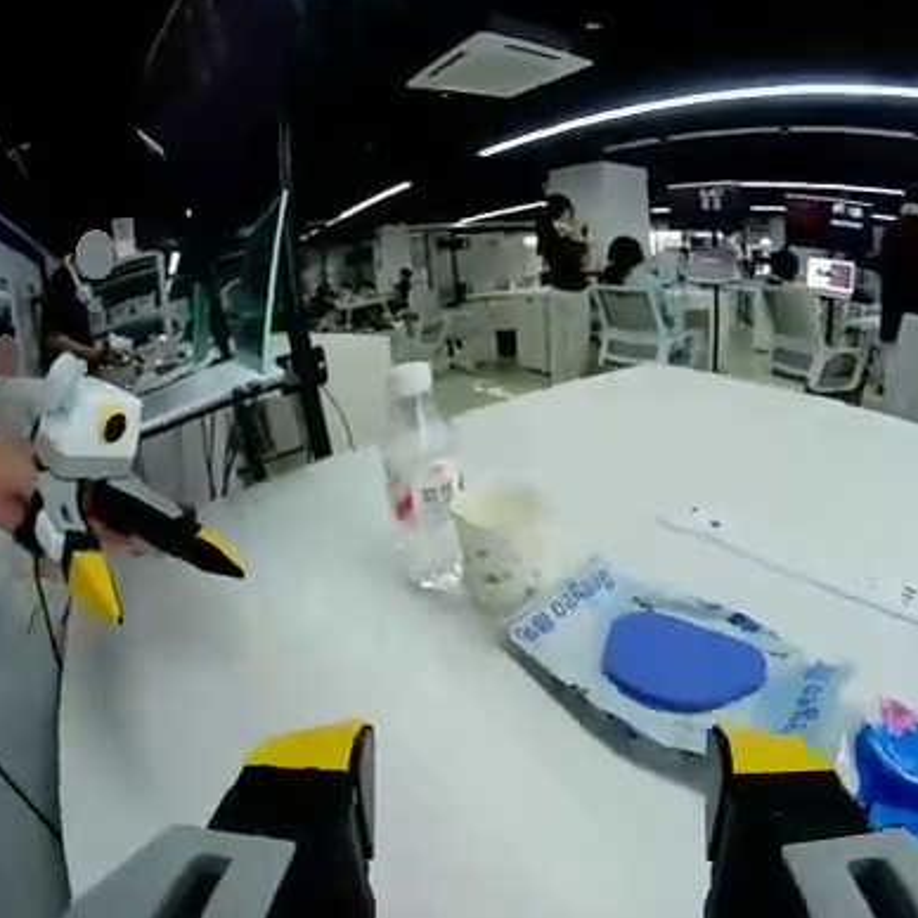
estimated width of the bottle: 5.4 cm
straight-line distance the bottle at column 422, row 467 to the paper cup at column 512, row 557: 9.0 cm
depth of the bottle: 34.6 cm
